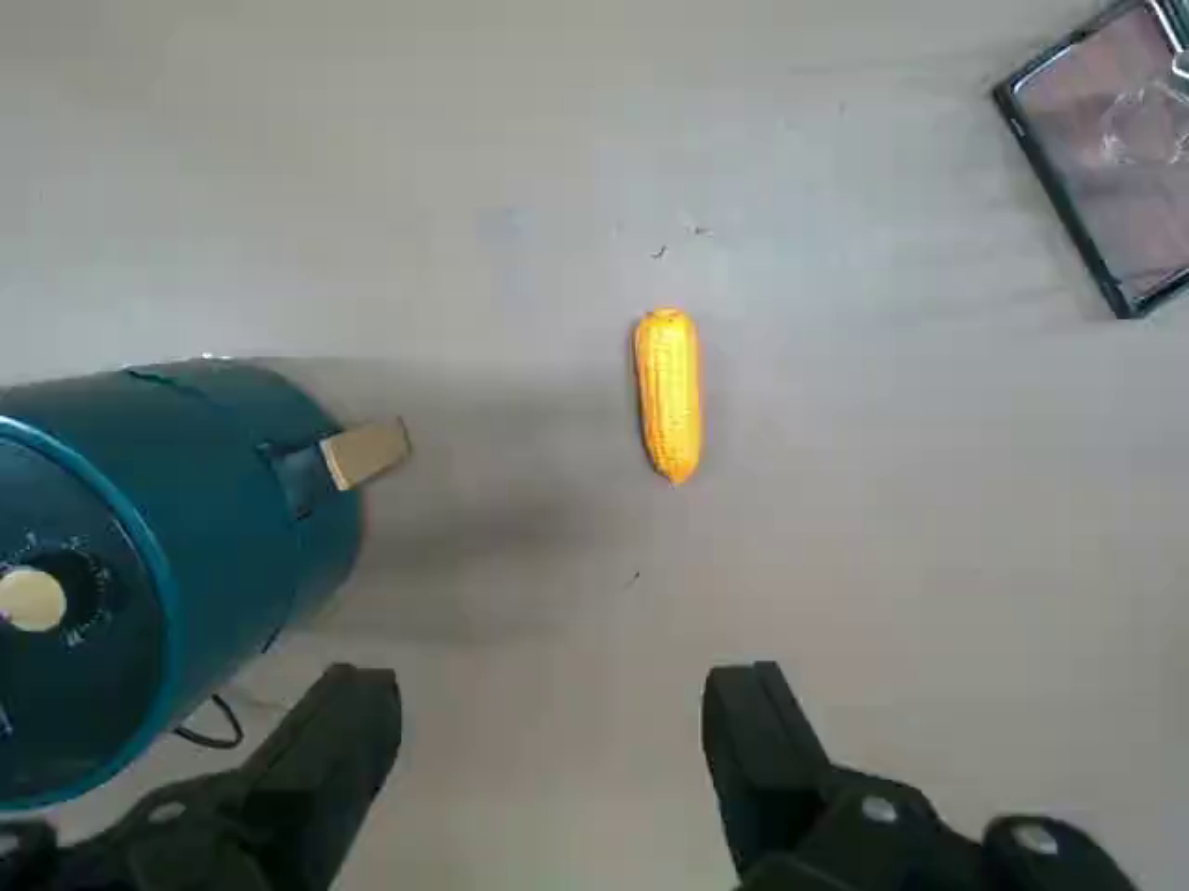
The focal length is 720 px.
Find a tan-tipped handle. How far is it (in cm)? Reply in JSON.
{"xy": [361, 450], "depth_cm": 50.4}
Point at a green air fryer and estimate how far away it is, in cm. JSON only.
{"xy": [132, 557], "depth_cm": 35.5}
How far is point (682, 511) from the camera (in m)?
0.600
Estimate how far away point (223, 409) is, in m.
0.455
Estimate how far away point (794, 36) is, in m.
0.536
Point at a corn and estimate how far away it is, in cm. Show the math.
Location: (667, 392)
Edge pixels: (662, 308), (671, 481)
Size in the image = sqrt((671 - 662)**2 + (481 - 308)**2) = 173 px
True size ~ 13.3 cm
Depth = focal length * true size / size in the image = 720 * 13.3 / 173 = 55.4 cm
